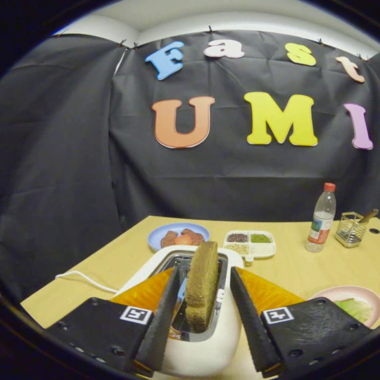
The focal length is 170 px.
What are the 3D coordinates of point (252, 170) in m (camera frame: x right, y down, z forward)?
(0.281, -0.102, 0.730)

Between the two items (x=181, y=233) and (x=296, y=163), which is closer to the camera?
(x=181, y=233)

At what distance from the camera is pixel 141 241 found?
1.797 feet

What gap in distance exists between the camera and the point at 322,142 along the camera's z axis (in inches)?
23.98

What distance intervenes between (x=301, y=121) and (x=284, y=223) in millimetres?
567

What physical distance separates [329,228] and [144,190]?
805mm

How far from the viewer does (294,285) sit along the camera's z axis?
0.842 ft

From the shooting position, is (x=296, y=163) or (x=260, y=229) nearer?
(x=260, y=229)

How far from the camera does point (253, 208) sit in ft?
2.483

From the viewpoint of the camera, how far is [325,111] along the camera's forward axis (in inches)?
22.13

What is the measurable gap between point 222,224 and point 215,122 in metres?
0.530

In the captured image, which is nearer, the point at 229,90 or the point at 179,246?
the point at 179,246

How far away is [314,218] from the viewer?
37.7 cm

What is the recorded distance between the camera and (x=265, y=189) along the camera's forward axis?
2.389 ft

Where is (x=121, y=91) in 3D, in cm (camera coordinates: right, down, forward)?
(-39.3, -60.7, 71.0)

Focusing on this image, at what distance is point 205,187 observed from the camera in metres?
0.790

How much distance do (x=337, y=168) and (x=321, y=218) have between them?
506mm
